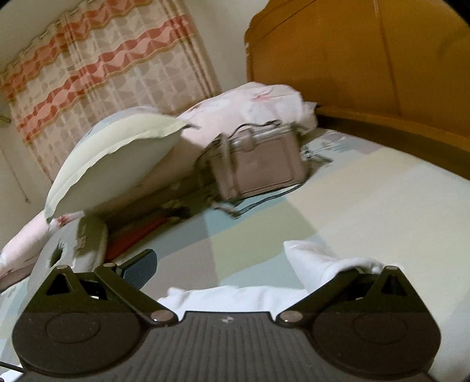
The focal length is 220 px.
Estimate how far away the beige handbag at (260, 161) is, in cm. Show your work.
True size ~ 20.4 cm
Edges: (215, 181), (300, 144)
Size in the image = sqrt((300 - 215)**2 + (181 - 144)**2) = 93 px
Distance from the camera = focal length * true size / size in the image = 220 * 20.4 / 93 = 48.3 cm
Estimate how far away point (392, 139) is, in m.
0.40
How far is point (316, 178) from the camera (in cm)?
43.8
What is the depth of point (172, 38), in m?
1.72
